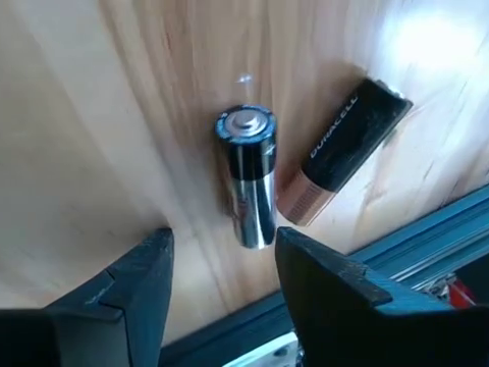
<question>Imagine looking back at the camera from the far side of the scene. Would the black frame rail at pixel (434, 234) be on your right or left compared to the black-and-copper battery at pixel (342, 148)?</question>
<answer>left</answer>
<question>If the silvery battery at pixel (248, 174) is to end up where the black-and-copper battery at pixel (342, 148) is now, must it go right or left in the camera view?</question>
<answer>right</answer>
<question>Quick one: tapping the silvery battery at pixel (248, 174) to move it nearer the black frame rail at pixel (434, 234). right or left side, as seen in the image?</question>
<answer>left</answer>
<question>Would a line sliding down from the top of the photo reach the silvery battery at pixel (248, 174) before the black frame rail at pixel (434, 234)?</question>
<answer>yes</answer>
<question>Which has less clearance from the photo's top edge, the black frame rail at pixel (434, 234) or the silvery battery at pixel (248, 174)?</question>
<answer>the silvery battery</answer>
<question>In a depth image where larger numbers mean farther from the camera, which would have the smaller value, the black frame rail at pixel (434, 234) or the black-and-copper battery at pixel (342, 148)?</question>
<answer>the black-and-copper battery</answer>
